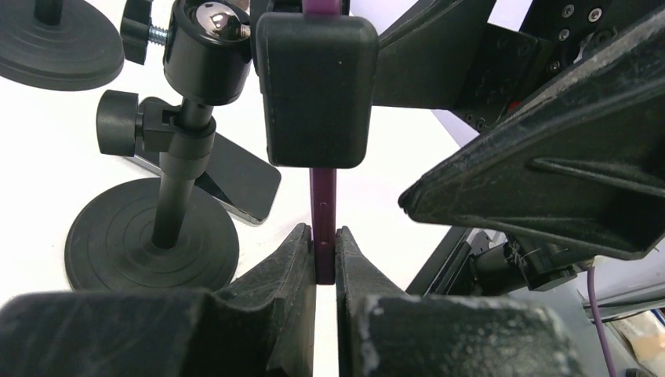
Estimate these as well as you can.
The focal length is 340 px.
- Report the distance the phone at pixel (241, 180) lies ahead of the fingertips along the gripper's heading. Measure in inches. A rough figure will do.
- About 5 inches.
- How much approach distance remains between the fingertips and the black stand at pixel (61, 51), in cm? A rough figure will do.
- About 18 centimeters.
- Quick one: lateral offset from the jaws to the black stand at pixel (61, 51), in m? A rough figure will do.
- Something like 0.22 meters to the left.
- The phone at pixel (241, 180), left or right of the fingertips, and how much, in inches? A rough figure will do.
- Estimate: 4 inches to the left.
